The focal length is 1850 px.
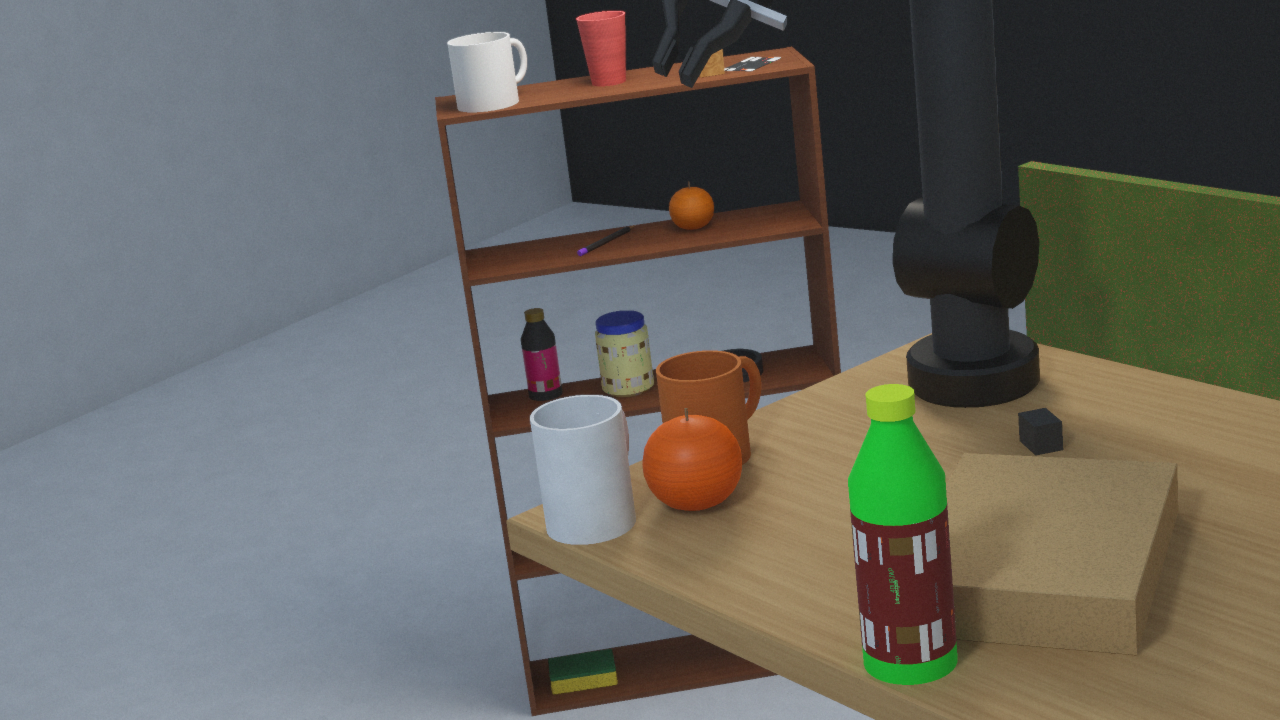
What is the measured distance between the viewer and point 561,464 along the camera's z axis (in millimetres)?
1419

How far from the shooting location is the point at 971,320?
5.242ft

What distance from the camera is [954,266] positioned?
1571 millimetres

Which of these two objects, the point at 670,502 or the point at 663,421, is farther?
the point at 663,421

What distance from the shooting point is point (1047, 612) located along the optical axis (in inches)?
47.28

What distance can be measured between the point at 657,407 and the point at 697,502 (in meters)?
1.366

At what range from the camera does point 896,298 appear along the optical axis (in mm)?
4653

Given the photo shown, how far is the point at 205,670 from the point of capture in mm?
3235

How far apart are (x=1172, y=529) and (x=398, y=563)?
7.812 ft

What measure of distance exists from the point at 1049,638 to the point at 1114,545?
0.283 ft

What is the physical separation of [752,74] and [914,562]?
1.599 m

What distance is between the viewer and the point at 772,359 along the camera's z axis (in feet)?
9.655

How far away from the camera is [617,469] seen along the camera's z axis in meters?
1.432

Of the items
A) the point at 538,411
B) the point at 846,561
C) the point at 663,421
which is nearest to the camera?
the point at 846,561

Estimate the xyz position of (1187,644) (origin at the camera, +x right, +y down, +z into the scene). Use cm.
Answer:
(35.3, 18.3, 119.4)

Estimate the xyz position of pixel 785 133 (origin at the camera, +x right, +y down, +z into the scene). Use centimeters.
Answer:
(41.5, -64.7, 529.4)

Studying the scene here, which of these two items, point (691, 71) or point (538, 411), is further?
point (538, 411)
